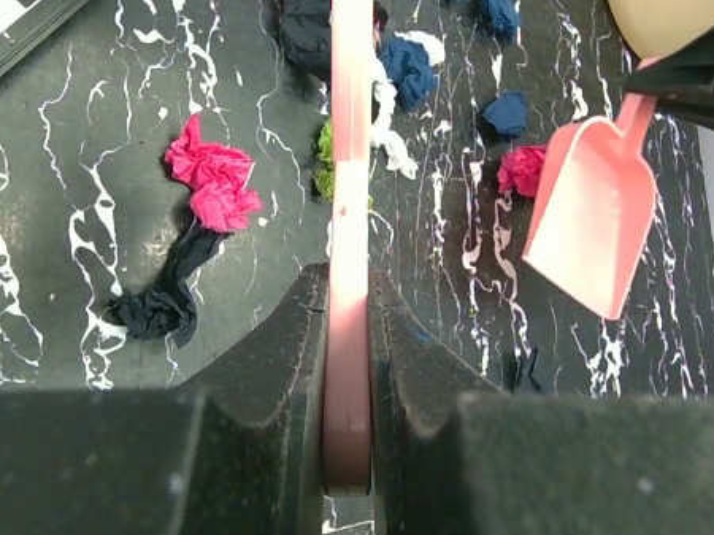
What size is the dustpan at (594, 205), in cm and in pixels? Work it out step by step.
True size: about 14.3 cm
Opposite edges: (573, 297), (615, 119)
Apparent size = sqrt((615 - 573)^2 + (297 - 119)^2) = 183 px
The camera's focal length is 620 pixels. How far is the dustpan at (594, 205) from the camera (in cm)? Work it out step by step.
Depth = focal length * true size / apparent size = 620 * 14.3 / 183 = 48.4 cm
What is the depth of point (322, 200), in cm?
43.2
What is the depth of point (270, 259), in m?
0.400
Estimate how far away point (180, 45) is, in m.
0.387
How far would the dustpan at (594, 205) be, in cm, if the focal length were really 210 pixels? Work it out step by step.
Depth = focal length * true size / apparent size = 210 * 14.3 / 183 = 16.4 cm
